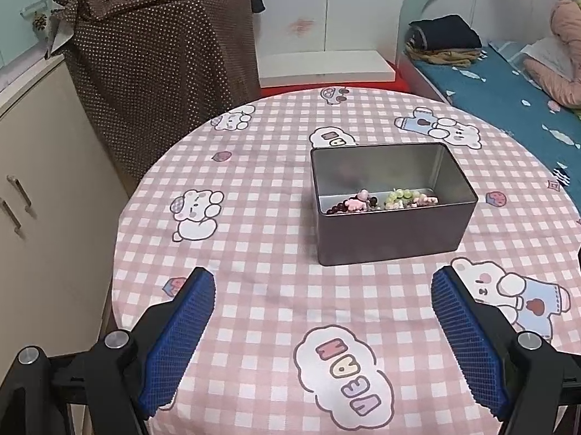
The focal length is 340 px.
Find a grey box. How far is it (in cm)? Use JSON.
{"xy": [368, 237], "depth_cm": 29.1}
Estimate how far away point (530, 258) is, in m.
0.313
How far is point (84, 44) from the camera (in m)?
0.739
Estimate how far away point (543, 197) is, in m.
0.387
